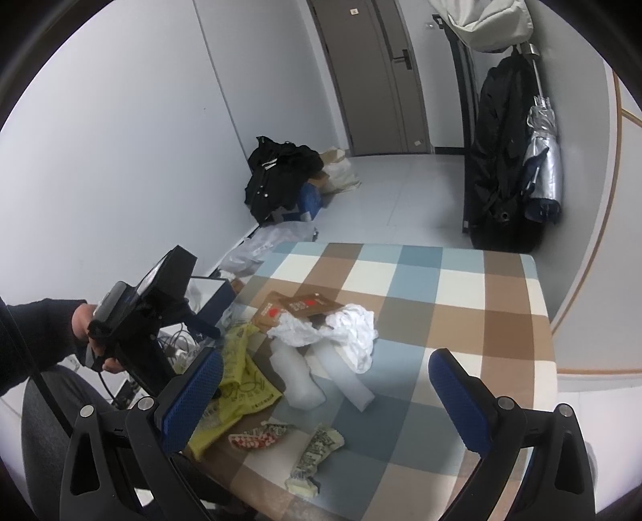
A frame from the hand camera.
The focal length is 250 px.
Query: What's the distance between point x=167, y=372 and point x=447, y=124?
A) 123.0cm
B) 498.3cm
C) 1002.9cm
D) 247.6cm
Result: D
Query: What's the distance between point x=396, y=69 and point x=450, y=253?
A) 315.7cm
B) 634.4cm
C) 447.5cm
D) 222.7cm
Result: D
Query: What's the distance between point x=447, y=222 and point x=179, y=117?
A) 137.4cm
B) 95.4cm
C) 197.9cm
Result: A
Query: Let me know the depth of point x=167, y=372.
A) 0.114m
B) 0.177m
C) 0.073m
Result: B
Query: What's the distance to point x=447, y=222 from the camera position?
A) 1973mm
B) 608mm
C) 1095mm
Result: C
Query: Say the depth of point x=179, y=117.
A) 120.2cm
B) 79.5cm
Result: B
